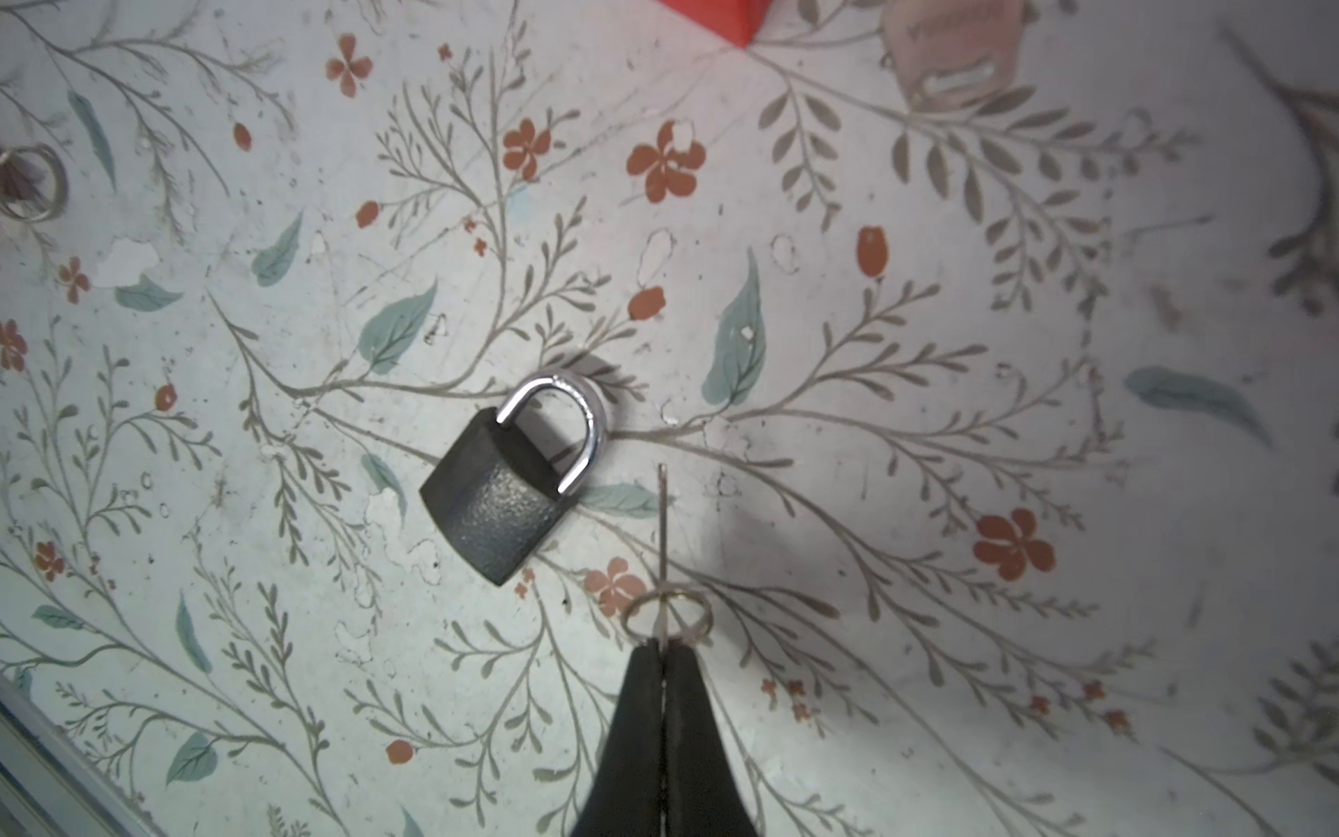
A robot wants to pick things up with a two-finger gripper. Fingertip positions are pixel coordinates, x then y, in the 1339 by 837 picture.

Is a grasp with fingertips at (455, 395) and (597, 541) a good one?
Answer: Yes

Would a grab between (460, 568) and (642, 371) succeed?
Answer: Yes

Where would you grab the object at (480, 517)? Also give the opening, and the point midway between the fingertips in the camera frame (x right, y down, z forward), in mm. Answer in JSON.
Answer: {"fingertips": [[457, 384], [604, 542]], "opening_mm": 54, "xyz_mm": [-34, 13, 119]}

